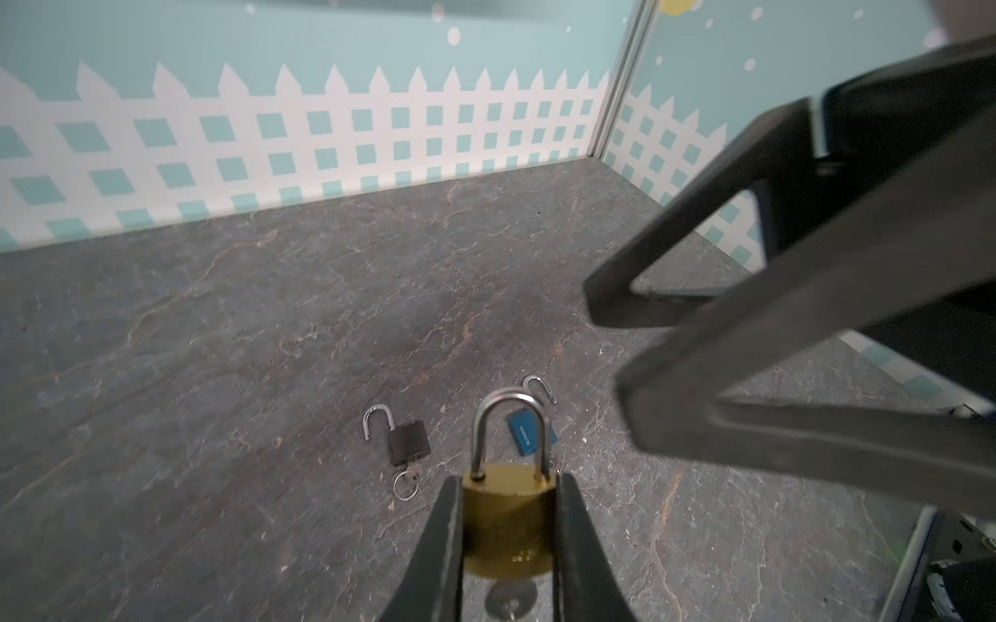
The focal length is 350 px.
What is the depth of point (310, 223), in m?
0.49
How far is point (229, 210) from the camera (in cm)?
50.6
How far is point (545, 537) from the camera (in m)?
0.08
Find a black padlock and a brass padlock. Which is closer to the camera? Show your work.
Black padlock: pixel (410, 448), depth: about 30.4 cm
Brass padlock: pixel (510, 493), depth: about 8.3 cm
Compare the depths: 8.3 < 30.4
Closer: brass padlock
